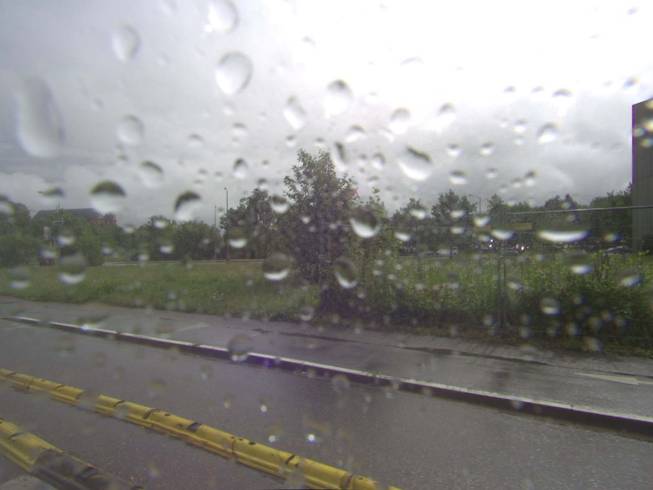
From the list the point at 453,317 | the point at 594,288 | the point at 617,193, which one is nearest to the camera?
the point at 594,288

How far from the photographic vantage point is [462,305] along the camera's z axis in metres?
7.35

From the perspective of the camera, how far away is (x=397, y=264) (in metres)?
7.80

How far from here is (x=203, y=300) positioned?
10104 mm

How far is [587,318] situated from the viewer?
6.26 metres

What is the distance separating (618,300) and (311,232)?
1100 cm

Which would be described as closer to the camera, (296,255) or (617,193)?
(296,255)

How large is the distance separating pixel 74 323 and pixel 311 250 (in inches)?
337

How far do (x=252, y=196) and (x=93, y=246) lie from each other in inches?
828

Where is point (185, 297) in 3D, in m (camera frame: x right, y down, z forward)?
(-3.77, 1.35, 10.51)

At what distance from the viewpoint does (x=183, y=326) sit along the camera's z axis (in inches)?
306

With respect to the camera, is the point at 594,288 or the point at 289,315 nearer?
the point at 594,288

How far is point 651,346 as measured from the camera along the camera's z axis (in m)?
5.79

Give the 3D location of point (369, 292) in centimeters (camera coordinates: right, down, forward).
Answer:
(95, 99, 884)

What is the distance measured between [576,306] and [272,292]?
7.83 m

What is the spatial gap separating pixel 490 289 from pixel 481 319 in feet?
1.80

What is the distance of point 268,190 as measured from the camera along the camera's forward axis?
56.1 metres

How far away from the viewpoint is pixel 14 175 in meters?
16.1

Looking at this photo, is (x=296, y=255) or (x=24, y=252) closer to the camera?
(x=296, y=255)

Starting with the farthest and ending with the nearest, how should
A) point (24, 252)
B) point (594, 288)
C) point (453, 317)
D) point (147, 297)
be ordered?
point (24, 252)
point (147, 297)
point (453, 317)
point (594, 288)

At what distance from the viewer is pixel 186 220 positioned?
75473mm

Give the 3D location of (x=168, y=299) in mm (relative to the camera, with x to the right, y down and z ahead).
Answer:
(-4129, 1370, 10264)

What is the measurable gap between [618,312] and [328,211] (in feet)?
32.4
